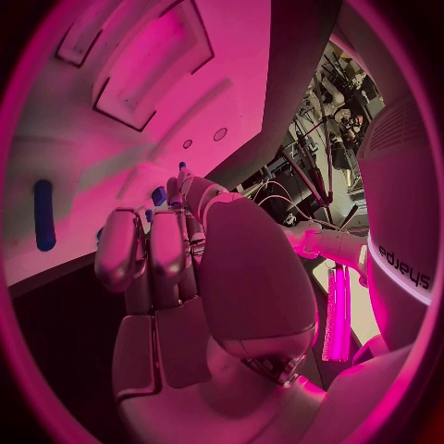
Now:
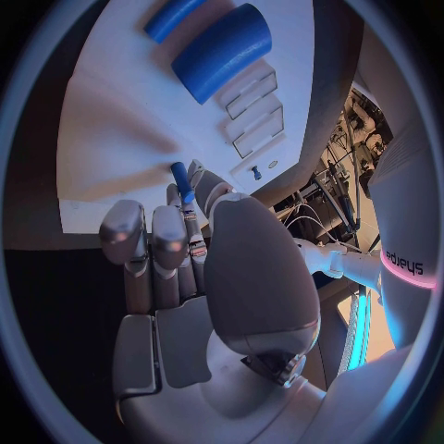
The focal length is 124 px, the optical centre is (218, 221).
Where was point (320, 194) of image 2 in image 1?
[288, 168]
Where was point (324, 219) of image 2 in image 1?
[294, 194]
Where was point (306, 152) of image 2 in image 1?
[272, 116]
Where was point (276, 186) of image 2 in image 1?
[235, 163]
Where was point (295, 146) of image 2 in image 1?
[254, 106]
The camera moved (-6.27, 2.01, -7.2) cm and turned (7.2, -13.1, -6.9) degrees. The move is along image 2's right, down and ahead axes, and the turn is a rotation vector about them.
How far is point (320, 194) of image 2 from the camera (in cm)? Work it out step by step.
Same point in image 1: (288, 168)
Lens distortion: too large to triangulate
Depth by eye ≈ 118.3 cm
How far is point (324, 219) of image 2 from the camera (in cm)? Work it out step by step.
Same point in image 1: (294, 194)
Lens distortion: too large to triangulate
Depth by eye ≈ 116.7 cm
